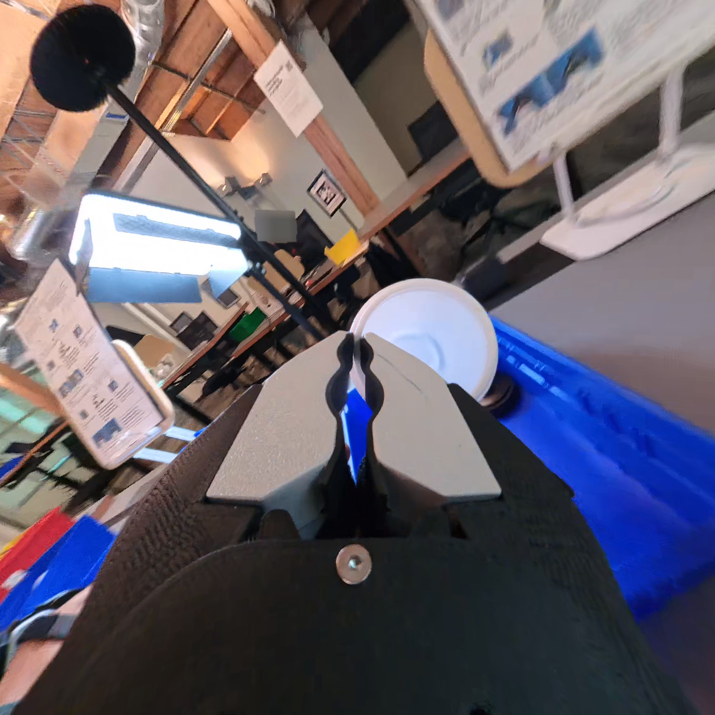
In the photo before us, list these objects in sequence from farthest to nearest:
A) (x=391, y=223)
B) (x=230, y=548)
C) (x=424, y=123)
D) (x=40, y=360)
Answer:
(x=424, y=123) > (x=391, y=223) > (x=40, y=360) > (x=230, y=548)

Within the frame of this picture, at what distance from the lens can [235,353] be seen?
213.5 centimetres

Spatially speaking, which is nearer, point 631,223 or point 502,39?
point 502,39

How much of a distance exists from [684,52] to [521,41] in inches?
7.16

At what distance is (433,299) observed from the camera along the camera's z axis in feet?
0.452

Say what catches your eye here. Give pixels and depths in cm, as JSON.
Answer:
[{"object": "white lid", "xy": [433, 333], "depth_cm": 14.4}]

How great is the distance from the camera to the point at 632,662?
42mm

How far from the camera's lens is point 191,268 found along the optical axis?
749 mm

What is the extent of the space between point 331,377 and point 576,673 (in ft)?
0.254

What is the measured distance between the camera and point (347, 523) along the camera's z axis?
28.6 centimetres

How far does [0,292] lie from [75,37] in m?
4.593

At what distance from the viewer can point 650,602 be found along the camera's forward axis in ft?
0.570

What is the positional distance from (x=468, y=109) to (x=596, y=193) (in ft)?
1.078

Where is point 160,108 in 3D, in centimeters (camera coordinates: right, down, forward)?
(-243.9, -308.9, 371.7)

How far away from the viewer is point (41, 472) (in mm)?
3406

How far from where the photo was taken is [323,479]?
2.69 inches

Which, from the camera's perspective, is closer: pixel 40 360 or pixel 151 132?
pixel 40 360

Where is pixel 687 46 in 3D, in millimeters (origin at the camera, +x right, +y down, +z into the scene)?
(382, -360, 347)
